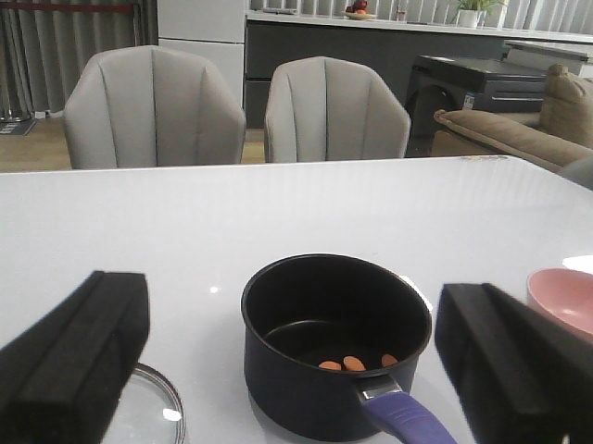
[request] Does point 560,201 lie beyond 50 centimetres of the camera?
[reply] yes
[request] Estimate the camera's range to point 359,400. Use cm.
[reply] 33.4 centimetres
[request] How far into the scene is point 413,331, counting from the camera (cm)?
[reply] 41.0 centimetres
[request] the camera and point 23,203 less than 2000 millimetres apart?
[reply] yes
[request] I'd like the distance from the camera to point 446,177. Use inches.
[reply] 38.7 inches
